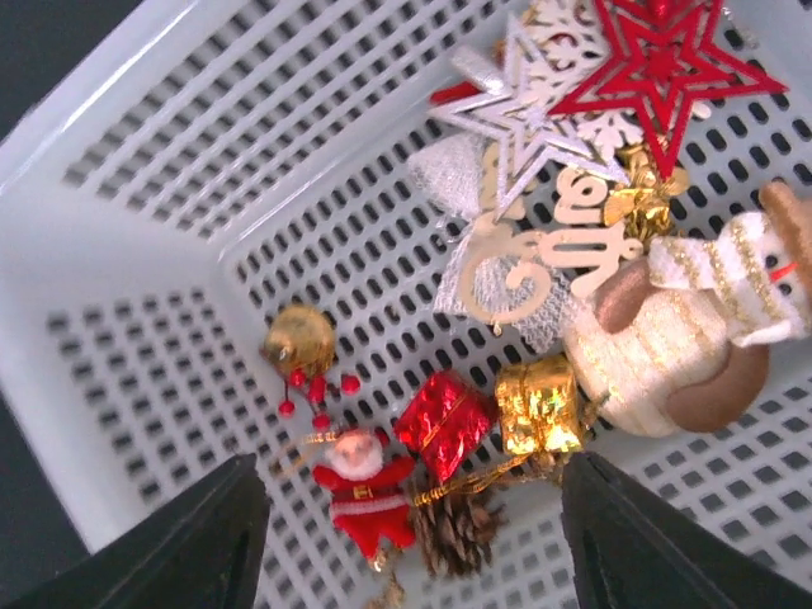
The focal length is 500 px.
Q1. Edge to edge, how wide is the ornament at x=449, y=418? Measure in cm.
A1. 3.2 centimeters

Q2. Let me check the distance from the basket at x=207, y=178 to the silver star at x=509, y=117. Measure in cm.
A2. 13.5 centimeters

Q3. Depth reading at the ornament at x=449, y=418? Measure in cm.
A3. 20.5 centimeters

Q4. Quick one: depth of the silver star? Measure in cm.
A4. 21.7 centimeters

